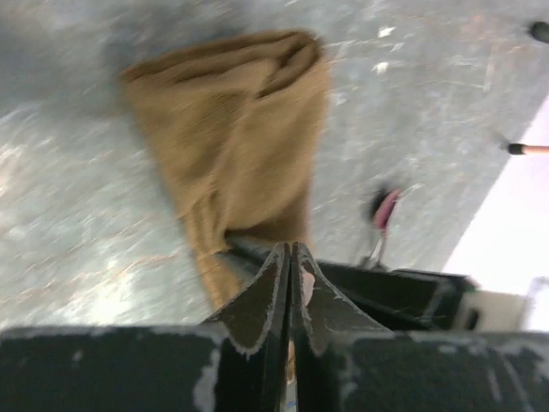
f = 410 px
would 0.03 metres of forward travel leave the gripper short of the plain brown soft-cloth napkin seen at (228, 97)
Yes.

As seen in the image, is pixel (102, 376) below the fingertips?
Yes.

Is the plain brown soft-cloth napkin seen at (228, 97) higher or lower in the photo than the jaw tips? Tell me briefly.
In the photo, the plain brown soft-cloth napkin seen at (228, 97) appears higher than the jaw tips.

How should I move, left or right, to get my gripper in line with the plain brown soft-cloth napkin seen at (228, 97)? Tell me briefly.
Left, no doubt.

